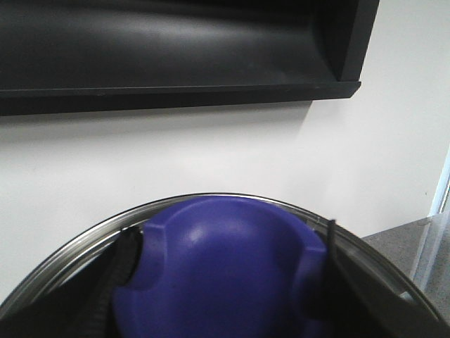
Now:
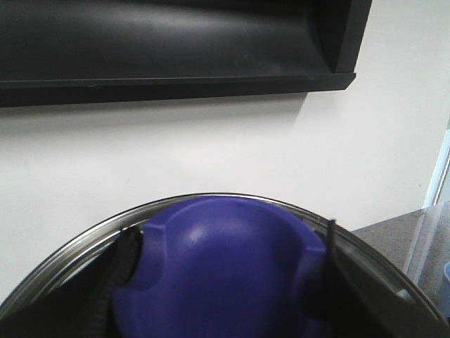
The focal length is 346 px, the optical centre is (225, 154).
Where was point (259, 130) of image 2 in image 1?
[264, 138]
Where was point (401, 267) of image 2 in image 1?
[407, 275]
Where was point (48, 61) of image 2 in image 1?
[57, 70]
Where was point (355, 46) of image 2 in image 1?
[360, 55]
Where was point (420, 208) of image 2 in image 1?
[426, 217]
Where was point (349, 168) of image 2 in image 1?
[354, 176]
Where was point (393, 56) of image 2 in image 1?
[398, 64]
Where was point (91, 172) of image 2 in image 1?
[97, 179]
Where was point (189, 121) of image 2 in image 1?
[194, 129]
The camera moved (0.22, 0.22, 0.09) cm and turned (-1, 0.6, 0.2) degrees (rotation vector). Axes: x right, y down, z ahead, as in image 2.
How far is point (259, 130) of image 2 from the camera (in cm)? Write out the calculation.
In image 1: (264, 138)
Lens distortion: small
Corrected for the turn = (264, 138) rotated by (1, -0.6, -0.2) degrees = (260, 132)
Shift in y = 132 - 130 = 2 px, too small to triangulate
Depth ~ 47.9 cm
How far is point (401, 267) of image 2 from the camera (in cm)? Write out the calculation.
In image 1: (407, 275)
Lens distortion: small
Corrected for the turn = (407, 275) rotated by (1, -0.6, -0.2) degrees = (402, 267)
Shift in x = 402 - 401 = 1 px, too small to triangulate
Depth ~ 60.2 cm
